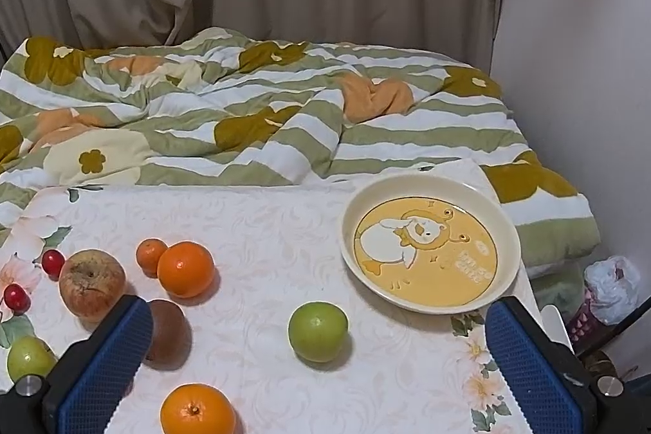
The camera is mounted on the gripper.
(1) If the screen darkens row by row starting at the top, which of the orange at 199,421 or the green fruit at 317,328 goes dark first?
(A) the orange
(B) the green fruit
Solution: (B) the green fruit
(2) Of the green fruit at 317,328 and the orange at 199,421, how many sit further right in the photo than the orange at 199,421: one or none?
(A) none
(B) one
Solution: (B) one
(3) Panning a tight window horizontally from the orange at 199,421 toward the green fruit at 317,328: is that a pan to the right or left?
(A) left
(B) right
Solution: (B) right
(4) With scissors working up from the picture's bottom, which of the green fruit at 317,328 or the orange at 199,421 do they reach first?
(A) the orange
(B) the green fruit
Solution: (A) the orange
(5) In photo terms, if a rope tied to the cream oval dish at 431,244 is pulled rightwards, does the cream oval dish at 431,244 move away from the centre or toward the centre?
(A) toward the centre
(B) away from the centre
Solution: (B) away from the centre
